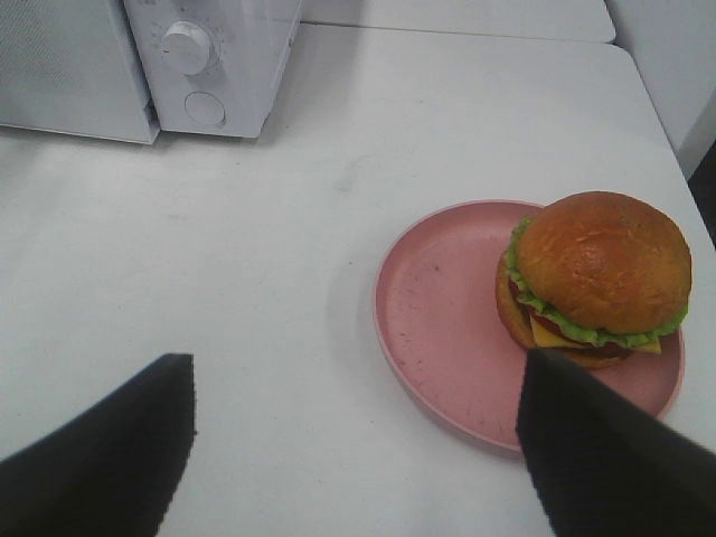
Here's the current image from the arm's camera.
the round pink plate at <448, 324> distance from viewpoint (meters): 0.409
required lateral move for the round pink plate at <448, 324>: right
